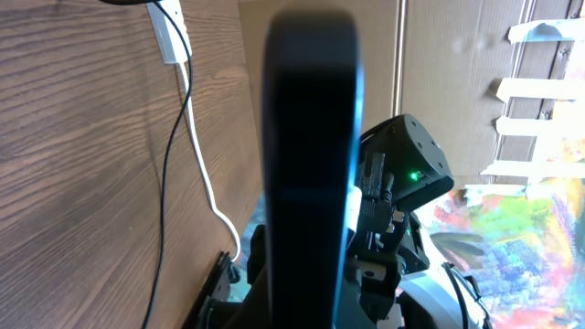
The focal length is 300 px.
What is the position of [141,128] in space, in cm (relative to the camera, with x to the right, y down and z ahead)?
(-21.1, -5.1, 41.0)

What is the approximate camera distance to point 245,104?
2.799ft

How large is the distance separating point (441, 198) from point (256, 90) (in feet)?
2.281

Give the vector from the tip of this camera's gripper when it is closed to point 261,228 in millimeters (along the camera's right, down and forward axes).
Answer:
(-21, 11, 113)

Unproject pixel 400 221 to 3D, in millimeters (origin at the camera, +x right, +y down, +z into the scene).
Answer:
(92, 48, 254)

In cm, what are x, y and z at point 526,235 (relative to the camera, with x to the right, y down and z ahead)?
(80.0, 24.2, 101.1)

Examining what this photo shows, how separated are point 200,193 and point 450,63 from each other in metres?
0.725

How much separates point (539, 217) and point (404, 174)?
3.481 ft

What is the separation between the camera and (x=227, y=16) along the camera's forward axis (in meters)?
0.732

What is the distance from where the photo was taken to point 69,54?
0.993 feet

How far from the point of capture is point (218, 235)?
0.650m

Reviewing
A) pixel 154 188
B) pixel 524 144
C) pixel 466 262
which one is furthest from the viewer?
pixel 466 262

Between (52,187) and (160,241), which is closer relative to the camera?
(52,187)

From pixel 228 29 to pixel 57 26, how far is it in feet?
1.627

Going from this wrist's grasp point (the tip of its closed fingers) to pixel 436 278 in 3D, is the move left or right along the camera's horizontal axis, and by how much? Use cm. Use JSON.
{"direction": "right", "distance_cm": 15.6}

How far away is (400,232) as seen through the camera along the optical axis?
0.255 metres

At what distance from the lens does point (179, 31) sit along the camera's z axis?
454 mm

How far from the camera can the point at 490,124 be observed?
858 mm

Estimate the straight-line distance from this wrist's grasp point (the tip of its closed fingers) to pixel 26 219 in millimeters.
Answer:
286

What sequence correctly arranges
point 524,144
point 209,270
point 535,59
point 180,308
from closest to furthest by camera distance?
point 180,308, point 209,270, point 535,59, point 524,144

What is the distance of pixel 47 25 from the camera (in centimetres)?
28.1

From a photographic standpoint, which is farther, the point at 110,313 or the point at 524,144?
the point at 524,144

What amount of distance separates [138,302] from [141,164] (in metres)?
0.186

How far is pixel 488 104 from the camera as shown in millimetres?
835

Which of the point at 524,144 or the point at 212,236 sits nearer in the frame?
the point at 212,236

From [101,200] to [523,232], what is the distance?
122.4 cm

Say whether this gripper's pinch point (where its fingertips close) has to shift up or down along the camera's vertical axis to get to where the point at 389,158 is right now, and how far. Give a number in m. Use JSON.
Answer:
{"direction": "up", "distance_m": 0.039}
